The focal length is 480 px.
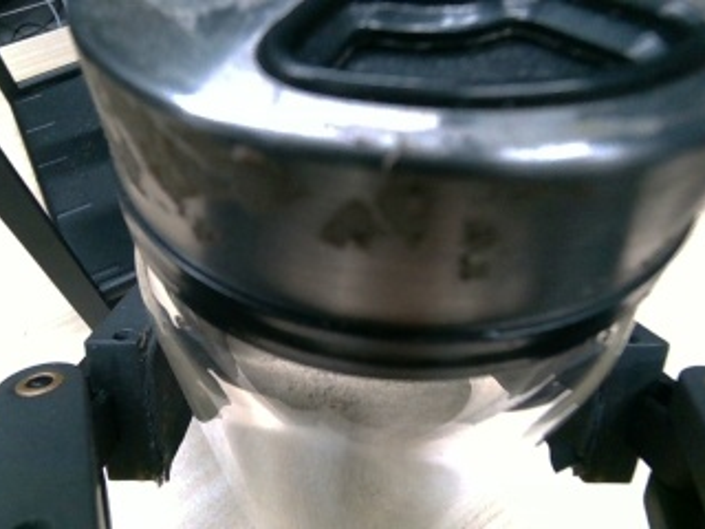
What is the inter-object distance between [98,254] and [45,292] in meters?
0.03

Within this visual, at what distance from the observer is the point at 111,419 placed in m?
0.07

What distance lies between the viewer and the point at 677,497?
0.07m

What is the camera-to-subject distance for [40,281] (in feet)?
0.66

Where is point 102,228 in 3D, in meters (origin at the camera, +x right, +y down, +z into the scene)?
(-0.113, -0.016, 0.206)

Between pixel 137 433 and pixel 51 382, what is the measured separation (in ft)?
0.05

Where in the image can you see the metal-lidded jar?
[373, 331]

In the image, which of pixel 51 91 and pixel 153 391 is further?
pixel 51 91

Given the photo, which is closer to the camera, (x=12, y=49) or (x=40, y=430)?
(x=40, y=430)

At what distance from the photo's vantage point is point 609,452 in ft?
0.26

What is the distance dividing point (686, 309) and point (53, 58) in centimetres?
42.3

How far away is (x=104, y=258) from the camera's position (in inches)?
7.59

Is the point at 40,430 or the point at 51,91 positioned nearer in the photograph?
the point at 40,430

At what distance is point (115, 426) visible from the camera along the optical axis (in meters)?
0.07

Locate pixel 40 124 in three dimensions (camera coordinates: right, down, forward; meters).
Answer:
(-0.182, -0.082, 0.262)

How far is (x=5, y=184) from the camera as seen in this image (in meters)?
0.12

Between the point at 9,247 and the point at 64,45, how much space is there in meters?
0.23

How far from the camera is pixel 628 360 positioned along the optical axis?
0.08 m
